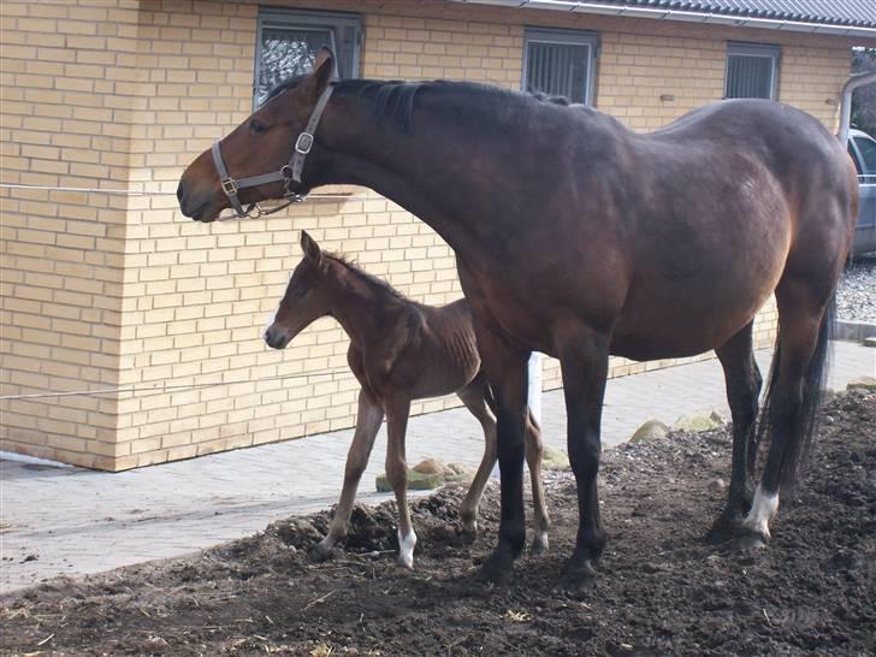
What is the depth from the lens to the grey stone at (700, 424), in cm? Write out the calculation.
Edges: (673, 424), (722, 422)
Real size across the view: about 36.1 cm
Size in pixels = sqrt((722 - 673)^2 + (424 - 422)^2) = 49 px
Focal length: about 1420 px
Distance = focal length * real size / size in pixels = 1420 * 36.1 / 49 = 1046.2 cm
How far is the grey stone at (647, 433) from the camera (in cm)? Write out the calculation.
Edges: (629, 440), (670, 429)
Real size across the view: about 30.9 cm
Size in pixels = sqrt((670 - 629)^2 + (440 - 429)^2) = 42 px
Distance = focal length * real size / size in pixels = 1420 * 30.9 / 42 = 1044.7 cm
